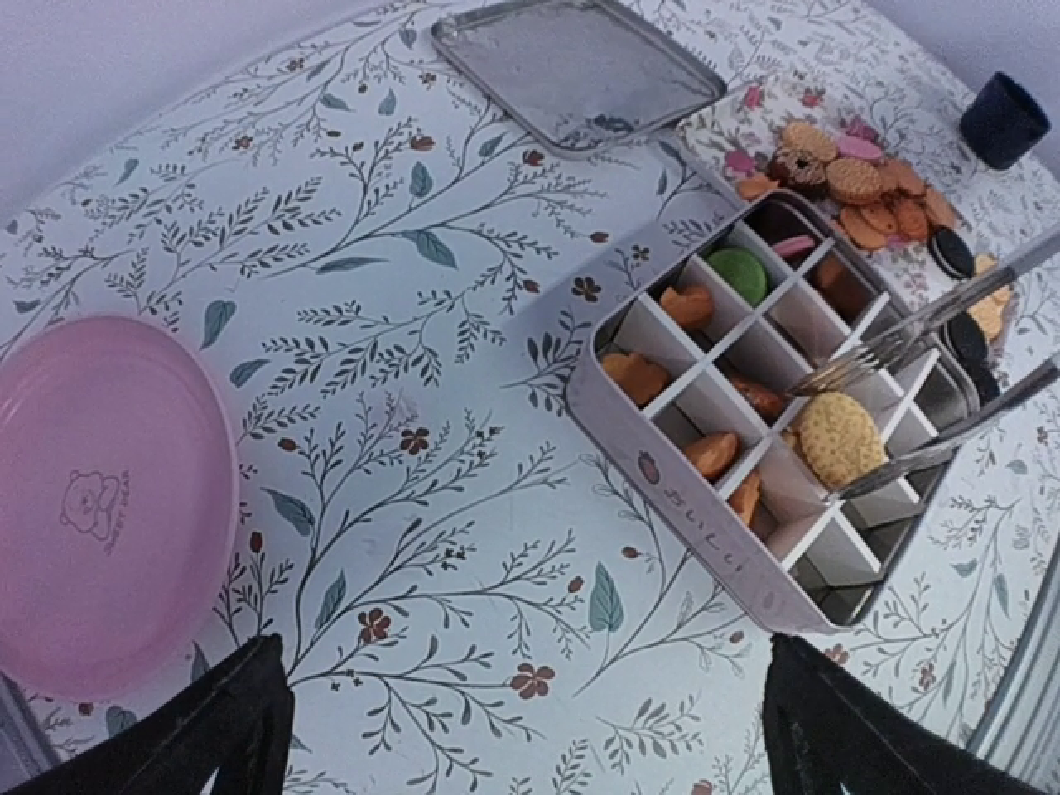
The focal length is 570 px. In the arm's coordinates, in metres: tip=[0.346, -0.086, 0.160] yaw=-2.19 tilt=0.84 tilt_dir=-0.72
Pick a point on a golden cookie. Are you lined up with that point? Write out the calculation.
Golden cookie: at (842, 439)
Where the gripper would land if lowered straight down: (485, 636)
Error right in the picture: about 0.157 m
Error up in the picture: about 0.078 m
Picture right, in the arm's axes = (cos(yaw), sin(yaw)) = (cos(-2.19), sin(-2.19)) = (-0.580, -0.814)
Picture up, in the arm's axes = (-sin(yaw), cos(yaw)) = (0.814, -0.580)
Move = error right * picture right + error up * picture up = 0.157 * (-0.580, -0.814) + 0.078 * (0.814, -0.580) = (-0.028, -0.173) m
Target = tip + move = (0.346, -0.086) + (-0.028, -0.173) = (0.318, -0.259) m
Distance to move = sqrt((-0.028)^2 + (-0.173)^2) = 0.175 m
Lined up (within 0.02 m)? 0.175 >= 0.02, so no
